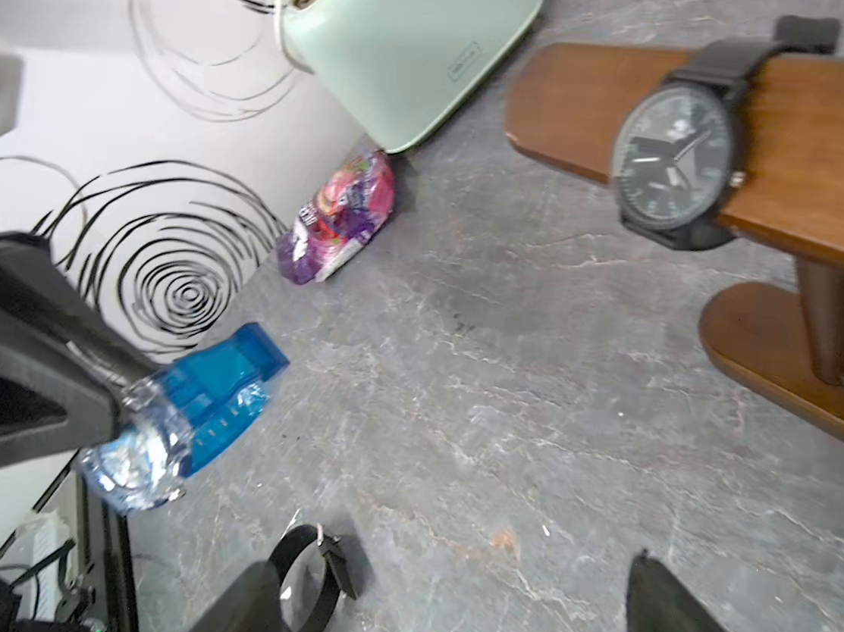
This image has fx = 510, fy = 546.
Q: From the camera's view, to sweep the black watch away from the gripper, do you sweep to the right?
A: yes
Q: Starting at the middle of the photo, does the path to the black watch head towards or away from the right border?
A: towards
